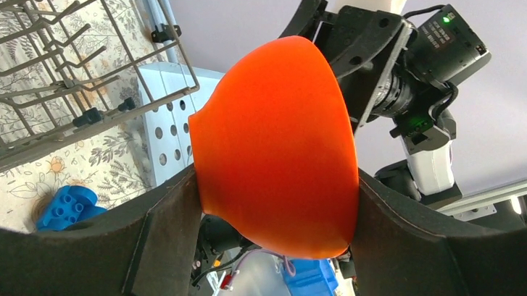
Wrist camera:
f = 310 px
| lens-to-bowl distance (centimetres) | 12 |
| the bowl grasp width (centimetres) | 6 |
